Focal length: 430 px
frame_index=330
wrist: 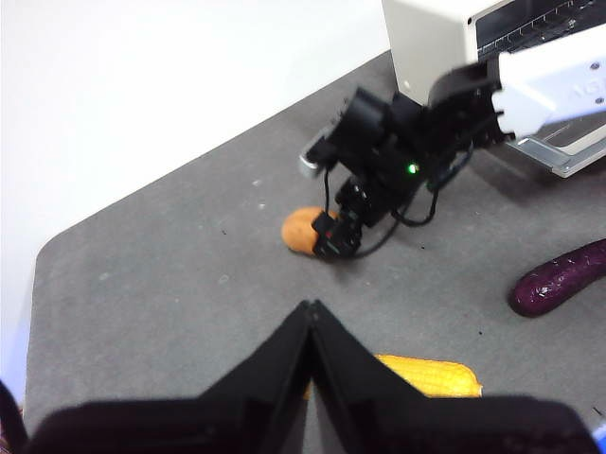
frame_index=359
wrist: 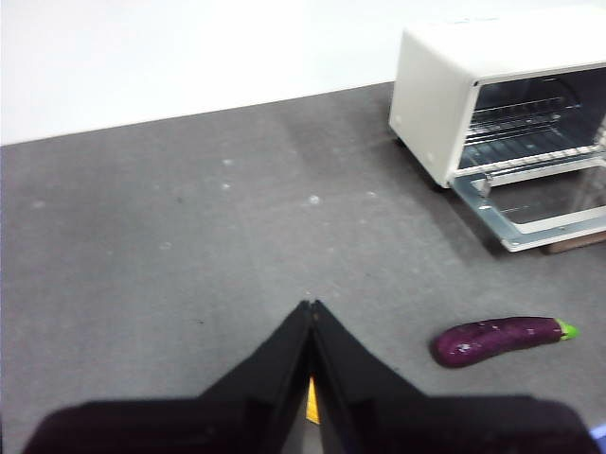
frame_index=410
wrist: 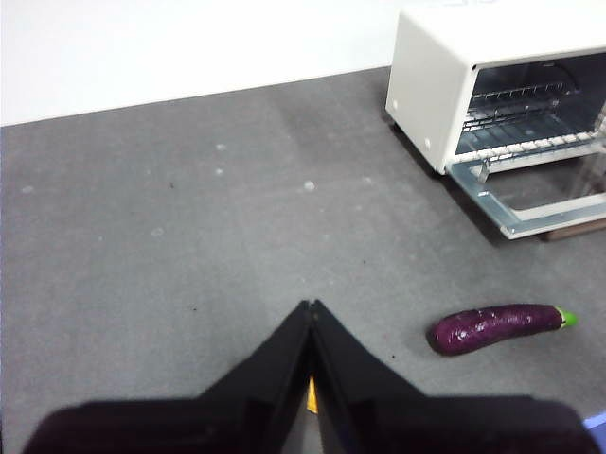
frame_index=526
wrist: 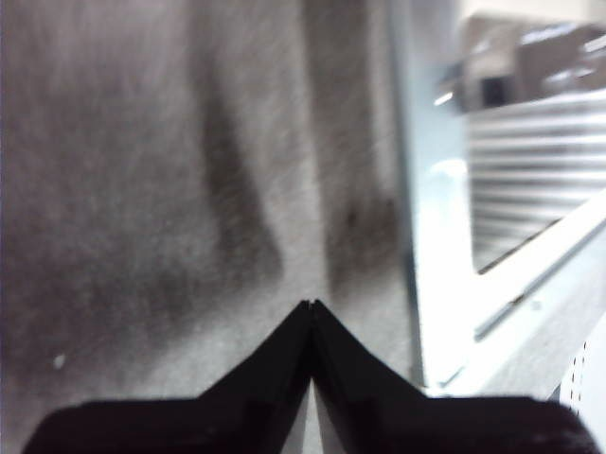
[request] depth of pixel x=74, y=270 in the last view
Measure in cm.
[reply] 10.2
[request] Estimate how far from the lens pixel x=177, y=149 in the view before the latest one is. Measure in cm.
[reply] 73.0
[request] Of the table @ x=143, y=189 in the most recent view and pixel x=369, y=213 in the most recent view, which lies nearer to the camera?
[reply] table @ x=143, y=189 in the most recent view
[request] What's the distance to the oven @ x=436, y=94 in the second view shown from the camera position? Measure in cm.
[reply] 62.2
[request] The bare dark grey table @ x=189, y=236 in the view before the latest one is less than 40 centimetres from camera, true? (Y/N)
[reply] N
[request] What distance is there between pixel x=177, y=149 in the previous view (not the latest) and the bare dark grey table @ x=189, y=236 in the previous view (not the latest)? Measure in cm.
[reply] 21.3
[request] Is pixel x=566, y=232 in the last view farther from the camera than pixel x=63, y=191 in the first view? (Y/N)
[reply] N
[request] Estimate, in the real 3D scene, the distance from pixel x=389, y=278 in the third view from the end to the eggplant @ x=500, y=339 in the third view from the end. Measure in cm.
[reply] 15.1
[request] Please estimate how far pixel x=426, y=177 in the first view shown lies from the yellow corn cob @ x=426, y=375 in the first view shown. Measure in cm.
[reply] 18.7
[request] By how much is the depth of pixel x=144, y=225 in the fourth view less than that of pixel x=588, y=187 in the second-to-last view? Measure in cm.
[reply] 54.6
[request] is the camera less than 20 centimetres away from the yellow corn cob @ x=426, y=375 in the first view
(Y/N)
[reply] N
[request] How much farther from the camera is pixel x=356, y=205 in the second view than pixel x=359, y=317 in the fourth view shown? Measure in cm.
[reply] 48.6
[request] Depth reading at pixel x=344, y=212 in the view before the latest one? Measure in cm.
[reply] 62.2
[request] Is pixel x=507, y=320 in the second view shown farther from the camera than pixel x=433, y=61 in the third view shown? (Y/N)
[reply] N
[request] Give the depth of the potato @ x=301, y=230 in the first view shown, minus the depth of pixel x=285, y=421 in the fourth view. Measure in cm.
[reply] 48.2
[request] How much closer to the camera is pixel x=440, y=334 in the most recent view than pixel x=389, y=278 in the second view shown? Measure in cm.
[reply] 42.7
